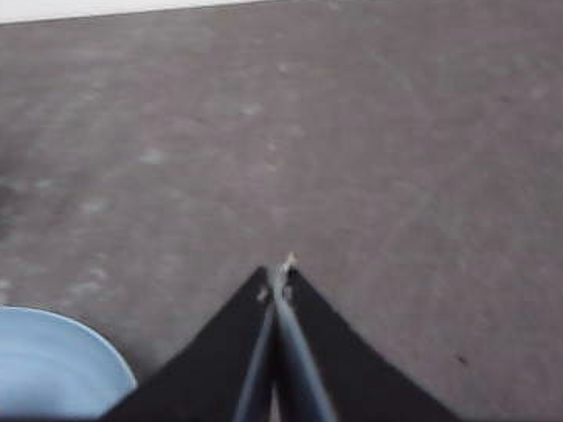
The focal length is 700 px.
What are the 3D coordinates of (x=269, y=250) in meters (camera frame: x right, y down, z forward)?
(-0.007, 0.022, 0.386)

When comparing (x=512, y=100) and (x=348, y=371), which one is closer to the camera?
(x=348, y=371)

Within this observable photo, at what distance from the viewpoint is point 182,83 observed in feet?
1.933

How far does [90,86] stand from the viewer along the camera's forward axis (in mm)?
608

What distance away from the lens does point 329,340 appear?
0.101 m

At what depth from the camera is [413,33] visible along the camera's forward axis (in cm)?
61.4

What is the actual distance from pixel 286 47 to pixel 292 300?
534 mm

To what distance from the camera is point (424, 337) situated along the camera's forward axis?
32.0cm

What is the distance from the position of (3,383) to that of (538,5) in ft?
1.780

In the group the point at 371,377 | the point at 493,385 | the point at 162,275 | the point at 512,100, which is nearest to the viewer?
the point at 371,377

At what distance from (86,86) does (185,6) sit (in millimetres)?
202

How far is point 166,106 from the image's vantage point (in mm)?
555

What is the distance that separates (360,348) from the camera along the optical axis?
100 mm

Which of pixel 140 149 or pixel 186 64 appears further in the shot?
pixel 186 64

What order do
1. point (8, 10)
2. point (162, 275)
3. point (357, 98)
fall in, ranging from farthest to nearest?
1. point (8, 10)
2. point (357, 98)
3. point (162, 275)

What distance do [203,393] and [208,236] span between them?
1.044ft

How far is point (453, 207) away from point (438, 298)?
0.248 ft

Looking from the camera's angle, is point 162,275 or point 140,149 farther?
point 140,149

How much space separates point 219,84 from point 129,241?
0.210 m

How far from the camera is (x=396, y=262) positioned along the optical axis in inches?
14.29

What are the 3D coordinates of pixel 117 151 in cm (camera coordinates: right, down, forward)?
(-11.9, -4.3, 50.3)

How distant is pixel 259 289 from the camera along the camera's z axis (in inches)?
4.67

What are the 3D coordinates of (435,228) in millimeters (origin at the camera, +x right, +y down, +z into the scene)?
(83, 9, 382)
